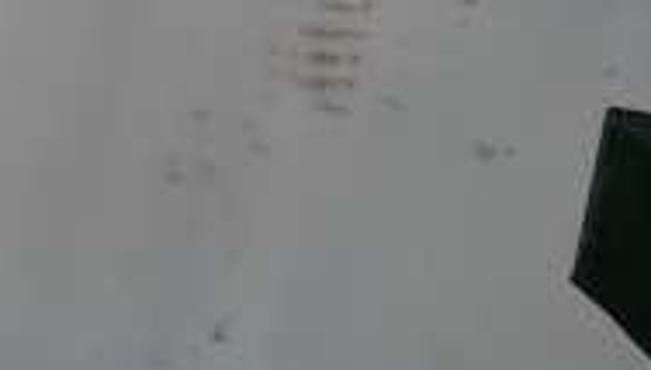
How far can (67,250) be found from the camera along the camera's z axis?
346 mm

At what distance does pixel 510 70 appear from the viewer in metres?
0.340

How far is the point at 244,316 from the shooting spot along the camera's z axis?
352mm

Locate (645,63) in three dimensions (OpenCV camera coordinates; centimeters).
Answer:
(13.0, -5.2, 34.1)

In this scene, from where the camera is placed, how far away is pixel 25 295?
1.145ft

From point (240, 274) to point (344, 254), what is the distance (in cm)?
4.8

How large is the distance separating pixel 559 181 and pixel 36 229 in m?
0.236

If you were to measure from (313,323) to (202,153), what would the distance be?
0.091m

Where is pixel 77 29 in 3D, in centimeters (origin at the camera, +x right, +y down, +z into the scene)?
(-11.5, -7.2, 33.3)

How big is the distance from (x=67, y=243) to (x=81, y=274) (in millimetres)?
16

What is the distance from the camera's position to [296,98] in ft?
1.112

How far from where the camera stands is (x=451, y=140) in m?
0.343

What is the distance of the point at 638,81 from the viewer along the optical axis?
13.44 inches

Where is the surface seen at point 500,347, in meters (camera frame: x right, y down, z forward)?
(0.073, 0.069, 0.355)

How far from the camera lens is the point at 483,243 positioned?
0.349 metres

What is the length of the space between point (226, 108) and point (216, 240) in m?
0.061

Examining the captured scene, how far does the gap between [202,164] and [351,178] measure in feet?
0.220

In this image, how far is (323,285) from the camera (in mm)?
350
